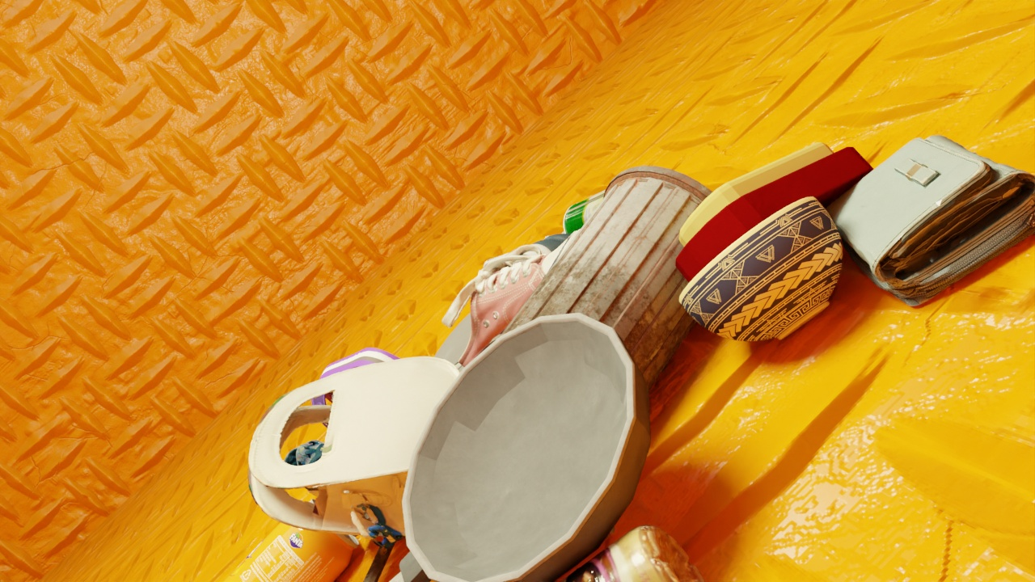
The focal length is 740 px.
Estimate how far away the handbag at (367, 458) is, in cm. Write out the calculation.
Edge pixels: (257, 503), (459, 369)
Physical size across the line of sight: about 22.6 cm
Size in the image = sqrt((459 - 257)^2 + (503 - 369)^2) = 242 px
Distance from the camera = focal length * physical size / size in the image = 740 * 22.6 / 242 = 69.1 cm
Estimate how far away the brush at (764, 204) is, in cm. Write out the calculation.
Edge pixels: (676, 260), (864, 158)
Physical size across the line of sight: about 15.8 cm
Size in the image = sqrt((864 - 676)^2 + (260 - 158)^2) = 214 px
Distance from the camera = focal length * physical size / size in the image = 740 * 15.8 / 214 = 54.6 cm
